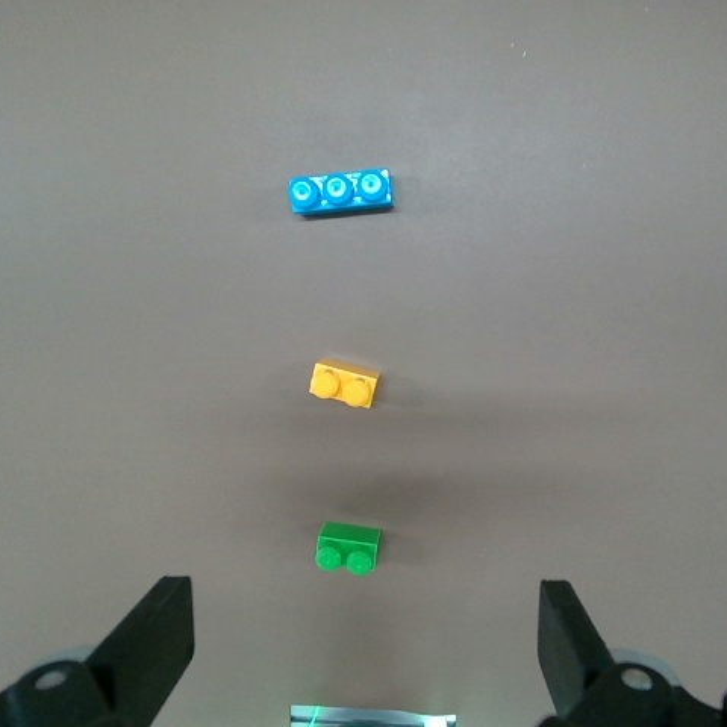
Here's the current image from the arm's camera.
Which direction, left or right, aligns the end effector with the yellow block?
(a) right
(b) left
(b)
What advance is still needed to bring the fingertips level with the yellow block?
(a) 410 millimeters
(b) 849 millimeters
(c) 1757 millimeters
(a)
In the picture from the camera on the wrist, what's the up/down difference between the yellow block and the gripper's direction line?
14 millimeters up.
